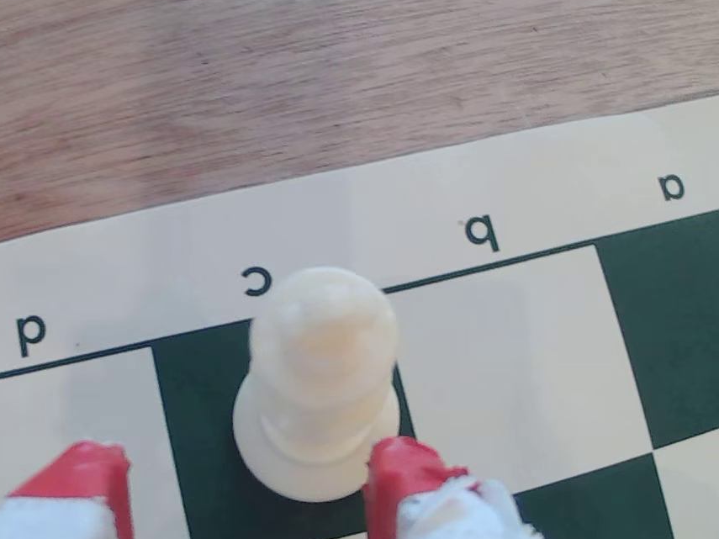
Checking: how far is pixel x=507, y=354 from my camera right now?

16.5 cm

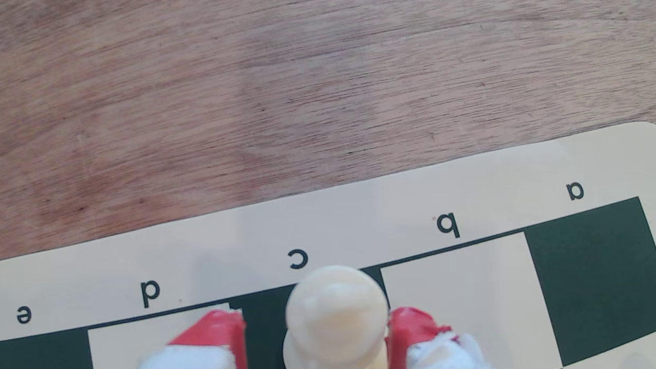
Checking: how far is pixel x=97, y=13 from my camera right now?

19.1 cm

